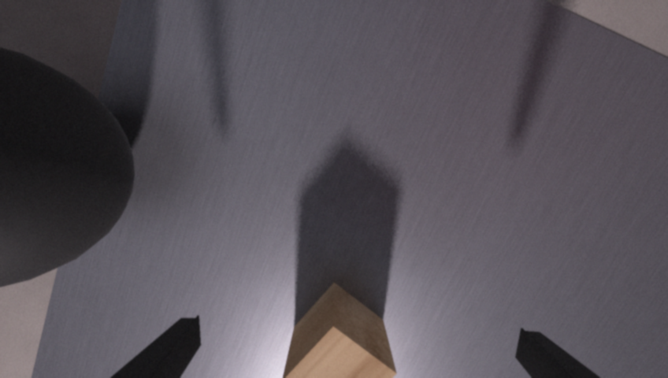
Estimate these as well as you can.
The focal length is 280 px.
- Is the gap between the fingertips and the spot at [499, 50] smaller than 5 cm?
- no
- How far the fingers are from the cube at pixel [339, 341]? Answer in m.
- Estimated at 0.008 m.
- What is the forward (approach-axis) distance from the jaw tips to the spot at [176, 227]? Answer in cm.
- 3.1 cm.
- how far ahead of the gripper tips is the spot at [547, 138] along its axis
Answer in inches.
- 1.2 in from the fingertips.
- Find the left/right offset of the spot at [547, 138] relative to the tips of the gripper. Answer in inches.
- Looks like 2.9 in to the right.
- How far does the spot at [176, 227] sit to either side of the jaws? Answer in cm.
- Maybe 7.4 cm to the left.
